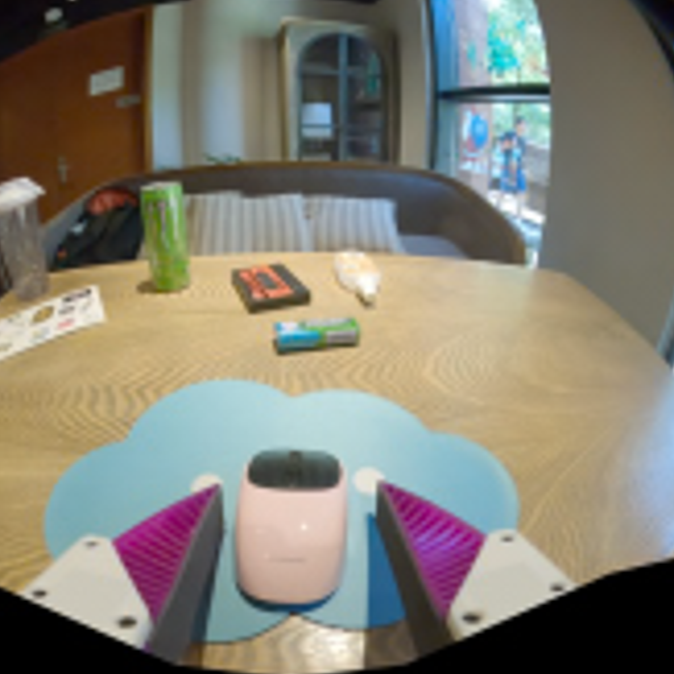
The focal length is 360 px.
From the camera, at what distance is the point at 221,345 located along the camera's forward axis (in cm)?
35.6

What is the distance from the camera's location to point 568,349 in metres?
0.39

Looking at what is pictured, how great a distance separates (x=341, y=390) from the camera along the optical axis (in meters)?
0.30

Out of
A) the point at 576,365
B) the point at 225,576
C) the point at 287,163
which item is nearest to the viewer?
the point at 225,576

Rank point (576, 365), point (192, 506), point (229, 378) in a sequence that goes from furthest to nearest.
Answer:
point (576, 365) > point (229, 378) > point (192, 506)

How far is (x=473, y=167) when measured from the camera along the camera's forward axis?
190.8 cm

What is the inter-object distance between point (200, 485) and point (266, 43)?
10.289 ft

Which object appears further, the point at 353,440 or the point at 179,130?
the point at 179,130

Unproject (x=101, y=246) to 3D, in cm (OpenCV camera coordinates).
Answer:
(-85.3, -34.9, 109.7)

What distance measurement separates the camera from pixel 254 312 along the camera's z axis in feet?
1.37

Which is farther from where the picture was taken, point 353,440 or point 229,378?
point 229,378

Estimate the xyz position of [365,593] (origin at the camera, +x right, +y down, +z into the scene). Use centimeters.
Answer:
(2.0, 13.3, 15.4)

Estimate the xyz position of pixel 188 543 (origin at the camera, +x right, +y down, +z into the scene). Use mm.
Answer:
(-47, 69, 98)

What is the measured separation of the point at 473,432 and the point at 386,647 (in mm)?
179

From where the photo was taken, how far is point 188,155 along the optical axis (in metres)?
2.43

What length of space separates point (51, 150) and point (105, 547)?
3548 mm

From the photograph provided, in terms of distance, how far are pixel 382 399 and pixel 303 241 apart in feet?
3.28

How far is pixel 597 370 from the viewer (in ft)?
1.16

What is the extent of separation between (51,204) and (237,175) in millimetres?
2312

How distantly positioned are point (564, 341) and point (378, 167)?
129.1cm

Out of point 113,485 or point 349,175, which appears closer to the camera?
point 113,485

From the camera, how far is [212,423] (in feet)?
0.84

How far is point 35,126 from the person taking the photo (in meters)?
1.88
